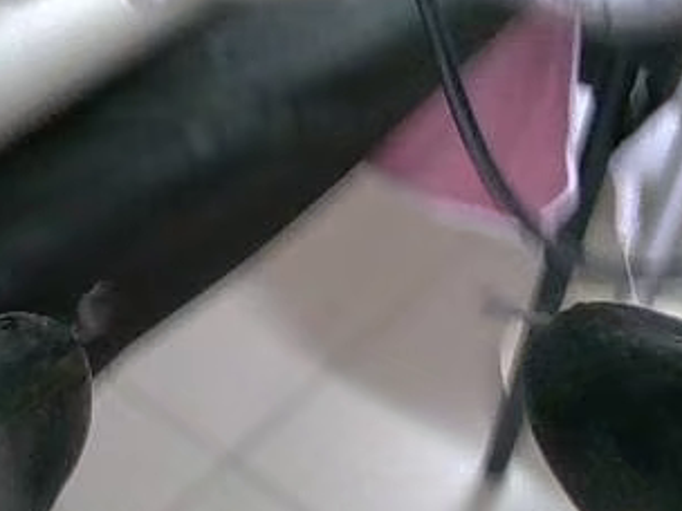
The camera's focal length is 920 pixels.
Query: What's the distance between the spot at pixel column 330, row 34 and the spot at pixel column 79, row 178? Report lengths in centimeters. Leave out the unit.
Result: 13.3
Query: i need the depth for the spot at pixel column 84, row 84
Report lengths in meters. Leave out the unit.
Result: 0.321
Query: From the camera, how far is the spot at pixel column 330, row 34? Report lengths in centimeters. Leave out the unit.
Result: 36.8
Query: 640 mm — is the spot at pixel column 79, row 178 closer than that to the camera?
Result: Yes.
